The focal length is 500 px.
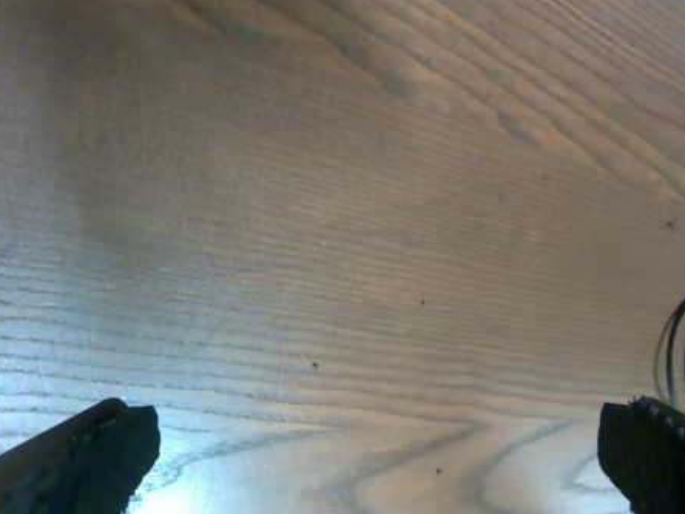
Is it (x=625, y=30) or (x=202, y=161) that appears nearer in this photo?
(x=202, y=161)

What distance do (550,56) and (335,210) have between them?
0.175 m

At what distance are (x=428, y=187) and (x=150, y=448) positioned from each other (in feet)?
0.693

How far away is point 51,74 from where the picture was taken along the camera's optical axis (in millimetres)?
200

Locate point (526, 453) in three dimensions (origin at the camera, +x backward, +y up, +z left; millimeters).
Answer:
(-339, -136, -128)

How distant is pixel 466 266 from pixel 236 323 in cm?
13.8

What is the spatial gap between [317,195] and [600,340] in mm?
247

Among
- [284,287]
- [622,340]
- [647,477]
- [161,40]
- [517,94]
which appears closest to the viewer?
[647,477]

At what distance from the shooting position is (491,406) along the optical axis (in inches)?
12.55

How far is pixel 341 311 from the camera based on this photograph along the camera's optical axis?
0.265 meters

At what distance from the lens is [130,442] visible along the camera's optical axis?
3.60 inches

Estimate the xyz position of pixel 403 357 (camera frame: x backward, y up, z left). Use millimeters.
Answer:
(-284, -57, -35)

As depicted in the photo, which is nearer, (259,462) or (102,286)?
(102,286)

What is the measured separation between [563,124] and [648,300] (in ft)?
0.546

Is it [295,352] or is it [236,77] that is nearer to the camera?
[236,77]

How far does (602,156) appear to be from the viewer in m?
0.334

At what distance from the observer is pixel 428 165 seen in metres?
0.276

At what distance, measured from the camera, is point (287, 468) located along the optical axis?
263 millimetres

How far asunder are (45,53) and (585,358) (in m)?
0.363

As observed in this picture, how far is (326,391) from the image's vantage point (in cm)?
26.7

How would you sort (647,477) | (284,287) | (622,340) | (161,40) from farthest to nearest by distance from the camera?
(622,340), (284,287), (161,40), (647,477)

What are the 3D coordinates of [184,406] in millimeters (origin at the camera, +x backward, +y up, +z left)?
(-237, -69, 72)

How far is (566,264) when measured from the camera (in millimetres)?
332
